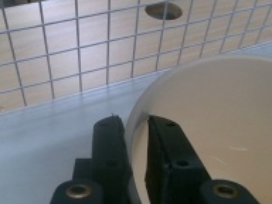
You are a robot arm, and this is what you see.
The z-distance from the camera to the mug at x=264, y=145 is 182 mm.
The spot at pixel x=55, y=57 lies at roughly 329 mm from the camera.
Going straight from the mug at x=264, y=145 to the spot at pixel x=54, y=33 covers 270 mm.
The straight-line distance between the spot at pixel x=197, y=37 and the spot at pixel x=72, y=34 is 146 mm.
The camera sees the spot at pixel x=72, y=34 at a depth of 364 mm.
